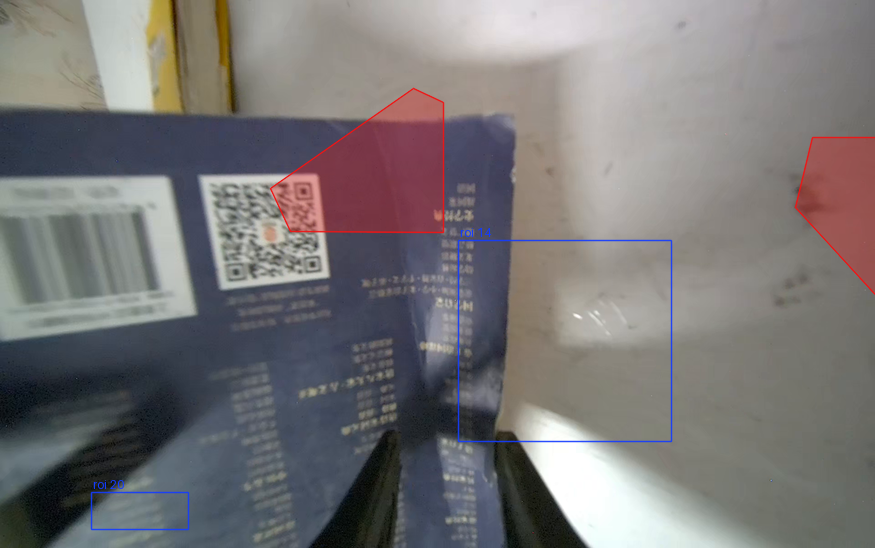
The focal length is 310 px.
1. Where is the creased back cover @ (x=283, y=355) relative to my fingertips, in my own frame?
Left: 43 millimetres / up: 29 millimetres / forward: 5 millimetres
